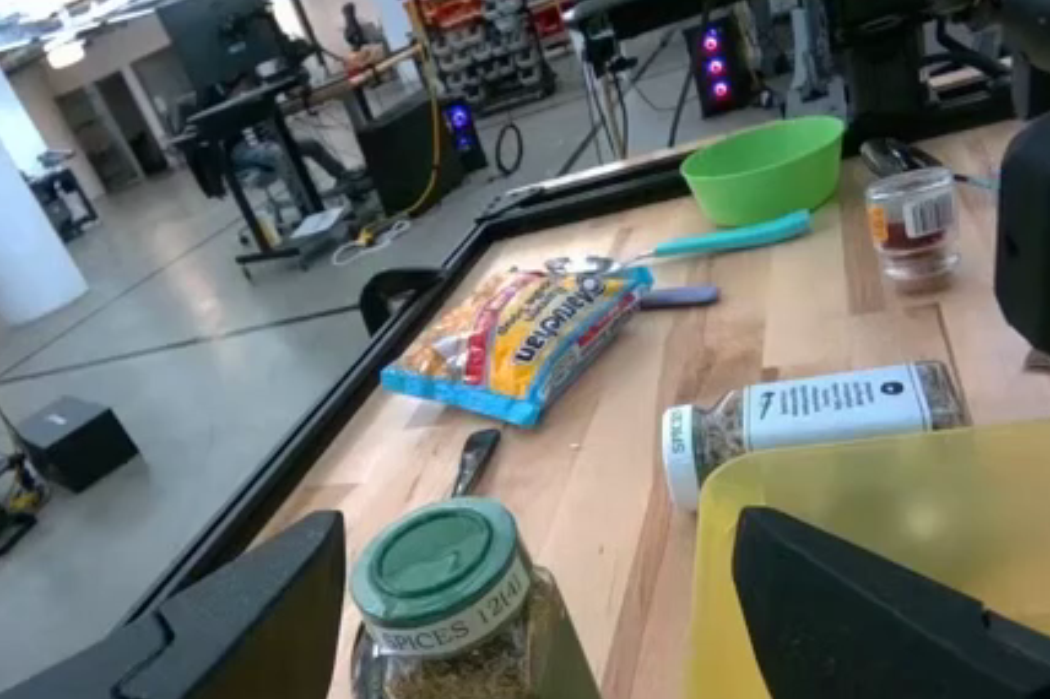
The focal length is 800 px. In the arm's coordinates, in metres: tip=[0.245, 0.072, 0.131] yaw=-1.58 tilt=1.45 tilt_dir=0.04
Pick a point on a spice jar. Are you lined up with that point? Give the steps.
Spice jar: pixel (462, 665)
Going straight down, the gripper lands: below the picture
Error right in the picture: about -0.041 m
Error up in the picture: about 0.060 m
Picture right, in the arm's axes = (cos(yaw), sin(yaw)) = (cos(-1.58), sin(-1.58)) = (-0.009, -1.000)
Picture up, in the arm's axes = (-sin(yaw), cos(yaw)) = (1.000, -0.009)
Move = error right * picture right + error up * picture up = -0.041 * (-0.009, -1.000) + 0.060 * (1.000, -0.009) = (0.060, 0.040) m
Goal = tip + move = (0.245, 0.072) + (0.060, 0.040) = (0.305, 0.112) m
Length of the move = sqrt(0.060^2 + 0.040^2) = 0.072 m
Lined up (within 0.02 m)? 0.072 >= 0.02, so no
